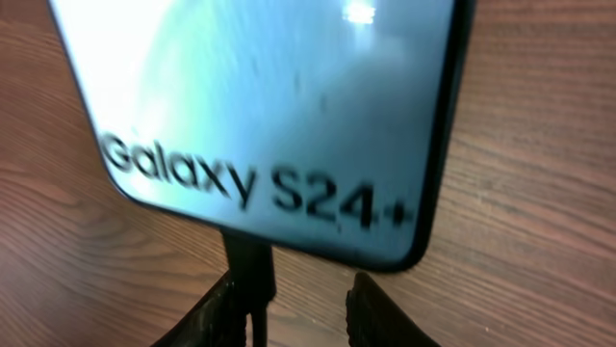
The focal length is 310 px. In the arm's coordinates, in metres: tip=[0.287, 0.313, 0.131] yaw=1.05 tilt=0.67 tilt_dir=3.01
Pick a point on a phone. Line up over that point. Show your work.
Phone: pixel (270, 104)
Going straight down, the gripper lands at: (360, 256)
Gap right in the image: about 0.010 m (measured in the arm's xy plane; from this camera angle, the point appears left of the landing spot)
Gap up in the image: about 0.036 m
Image right, in the arm's axes = (cos(yaw), sin(yaw)) = (cos(1.05), sin(1.05)) = (0.498, 0.867)
Image up, in the arm's axes = (-sin(yaw), cos(yaw)) = (-0.867, 0.498)
Move = gap right * image right + gap up * image up = 0.010 * (0.498, 0.867) + 0.036 * (-0.867, 0.498) = (-0.026, 0.027) m
Target = tip + move = (0.287, 0.313) + (-0.026, 0.027) = (0.261, 0.340) m
Length of the move = sqrt((-0.026)^2 + 0.027^2) = 0.037 m
Already lined up (within 0.02 m)? 0.037 >= 0.02, so no
